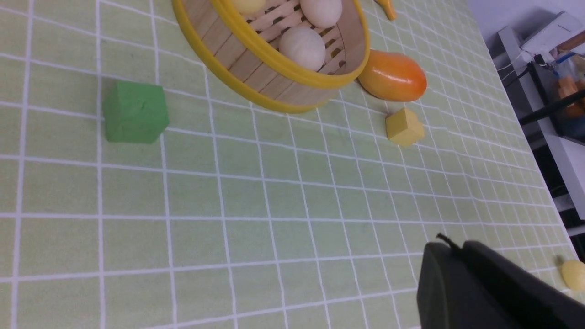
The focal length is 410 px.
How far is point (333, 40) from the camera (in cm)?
51.7
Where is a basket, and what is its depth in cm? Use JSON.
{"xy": [232, 39], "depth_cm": 37.7}
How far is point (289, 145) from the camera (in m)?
0.450
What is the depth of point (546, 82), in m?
1.397
